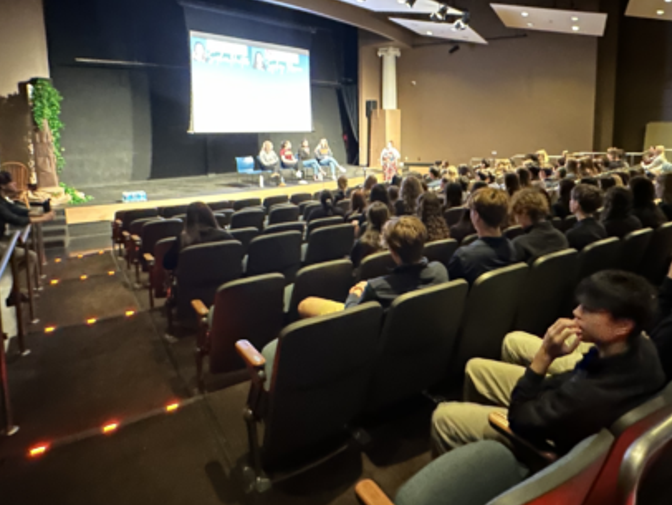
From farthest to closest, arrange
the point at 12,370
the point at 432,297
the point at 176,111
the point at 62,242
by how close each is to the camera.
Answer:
the point at 176,111
the point at 62,242
the point at 12,370
the point at 432,297

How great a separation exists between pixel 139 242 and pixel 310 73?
10.7m

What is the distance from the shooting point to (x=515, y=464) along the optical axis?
1.61 meters

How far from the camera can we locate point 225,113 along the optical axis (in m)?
11.7

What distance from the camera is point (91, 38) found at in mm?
10392

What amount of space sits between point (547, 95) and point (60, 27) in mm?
11955

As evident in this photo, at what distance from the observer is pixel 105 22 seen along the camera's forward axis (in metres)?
10.5

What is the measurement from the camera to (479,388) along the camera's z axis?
2144mm

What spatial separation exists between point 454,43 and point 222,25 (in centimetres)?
693

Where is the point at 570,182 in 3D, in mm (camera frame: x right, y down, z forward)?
(2450, -722, 4649)

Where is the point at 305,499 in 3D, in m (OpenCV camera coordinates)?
(-0.10, 0.97, 2.13)

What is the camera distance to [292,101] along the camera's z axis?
13.2 metres

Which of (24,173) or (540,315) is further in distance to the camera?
(24,173)

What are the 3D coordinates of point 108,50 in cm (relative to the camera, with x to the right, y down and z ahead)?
(-489, -447, 1064)

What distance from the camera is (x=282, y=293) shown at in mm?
2951

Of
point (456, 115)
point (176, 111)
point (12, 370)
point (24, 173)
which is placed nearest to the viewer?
point (12, 370)

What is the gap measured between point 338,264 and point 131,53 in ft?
33.6

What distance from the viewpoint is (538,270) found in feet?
8.40

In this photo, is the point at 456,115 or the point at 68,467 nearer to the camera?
the point at 68,467

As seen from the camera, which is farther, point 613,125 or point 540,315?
point 613,125

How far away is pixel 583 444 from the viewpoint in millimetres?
1102

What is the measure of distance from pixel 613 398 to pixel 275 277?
1.91 m

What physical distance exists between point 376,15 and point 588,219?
10.9 m
